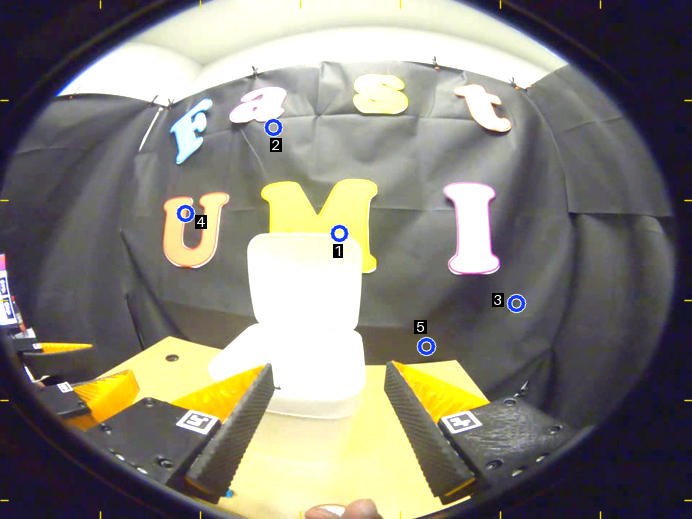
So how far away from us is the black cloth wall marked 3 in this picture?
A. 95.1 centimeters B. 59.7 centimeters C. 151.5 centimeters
B
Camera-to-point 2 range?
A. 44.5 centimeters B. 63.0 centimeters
B
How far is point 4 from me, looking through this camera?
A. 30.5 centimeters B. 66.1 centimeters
B
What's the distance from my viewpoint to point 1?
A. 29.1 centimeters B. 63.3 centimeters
B
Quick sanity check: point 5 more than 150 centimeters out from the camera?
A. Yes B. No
B
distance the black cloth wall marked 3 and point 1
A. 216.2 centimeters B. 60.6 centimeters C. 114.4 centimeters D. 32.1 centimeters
B
